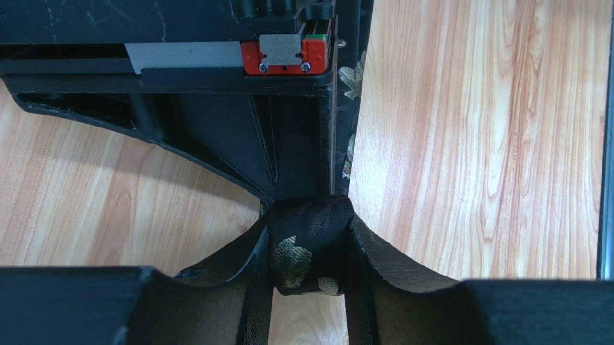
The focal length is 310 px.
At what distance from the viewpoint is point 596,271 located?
18.4 cm

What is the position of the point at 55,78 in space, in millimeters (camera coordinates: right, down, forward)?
(-72, -28, 87)

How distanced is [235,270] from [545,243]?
188 millimetres

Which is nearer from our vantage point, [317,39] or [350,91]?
[317,39]

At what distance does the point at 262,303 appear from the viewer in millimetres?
103

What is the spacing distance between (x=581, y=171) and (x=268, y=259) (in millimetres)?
201

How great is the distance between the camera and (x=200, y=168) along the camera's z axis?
0.153 m

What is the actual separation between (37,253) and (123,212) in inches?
1.54

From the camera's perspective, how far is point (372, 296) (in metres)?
0.075

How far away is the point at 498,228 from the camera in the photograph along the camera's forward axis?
177mm

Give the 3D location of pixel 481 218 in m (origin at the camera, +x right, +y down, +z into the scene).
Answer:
(0.097, 0.024, 0.176)

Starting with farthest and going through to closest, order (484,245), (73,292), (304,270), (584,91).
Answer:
1. (584,91)
2. (484,245)
3. (304,270)
4. (73,292)

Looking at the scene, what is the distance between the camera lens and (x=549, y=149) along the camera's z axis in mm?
189

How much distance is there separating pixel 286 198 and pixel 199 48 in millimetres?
74

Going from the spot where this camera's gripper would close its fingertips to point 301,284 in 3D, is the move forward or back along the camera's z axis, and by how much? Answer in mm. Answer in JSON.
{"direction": "back", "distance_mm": 35}

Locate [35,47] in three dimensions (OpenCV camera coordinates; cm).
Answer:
(-7.5, -3.5, 8.4)

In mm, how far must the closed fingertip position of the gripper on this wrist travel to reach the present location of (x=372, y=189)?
40

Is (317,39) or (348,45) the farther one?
(348,45)

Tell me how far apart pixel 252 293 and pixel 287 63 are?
61 mm

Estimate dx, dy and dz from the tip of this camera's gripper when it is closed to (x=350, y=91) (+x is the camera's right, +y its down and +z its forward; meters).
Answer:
(0.020, -0.060, 0.002)

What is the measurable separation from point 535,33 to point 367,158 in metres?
0.142

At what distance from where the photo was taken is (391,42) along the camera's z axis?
0.179 metres

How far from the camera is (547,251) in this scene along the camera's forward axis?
0.591ft

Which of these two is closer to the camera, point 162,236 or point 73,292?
point 73,292

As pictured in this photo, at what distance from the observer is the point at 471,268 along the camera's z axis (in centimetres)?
17.1

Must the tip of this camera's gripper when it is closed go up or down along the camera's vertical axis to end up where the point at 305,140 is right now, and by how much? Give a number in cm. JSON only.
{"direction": "up", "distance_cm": 3.2}

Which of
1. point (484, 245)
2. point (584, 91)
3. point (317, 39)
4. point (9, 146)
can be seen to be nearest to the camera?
point (317, 39)
